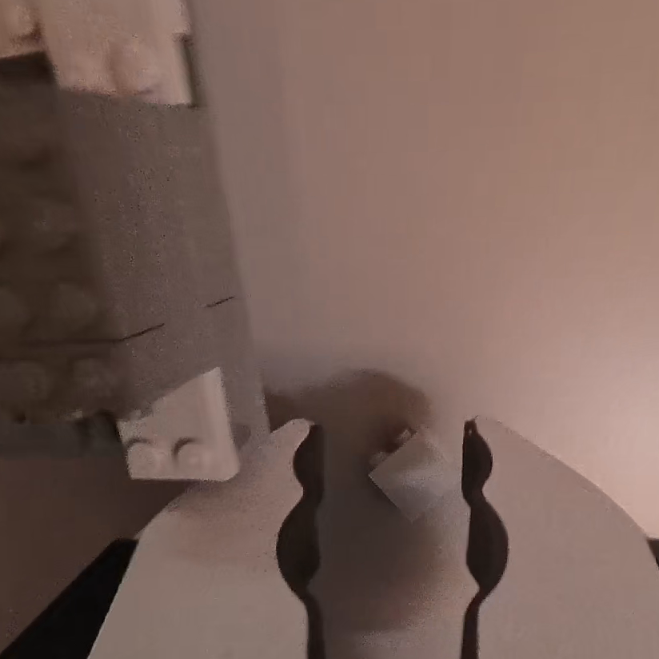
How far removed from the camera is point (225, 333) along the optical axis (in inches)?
3.78

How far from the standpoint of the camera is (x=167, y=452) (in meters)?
0.094

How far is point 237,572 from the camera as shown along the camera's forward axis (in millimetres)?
84

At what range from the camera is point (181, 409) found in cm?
9.2

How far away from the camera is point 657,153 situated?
160 millimetres

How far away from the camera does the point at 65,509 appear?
0.164 metres

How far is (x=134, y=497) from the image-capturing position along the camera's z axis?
0.163m
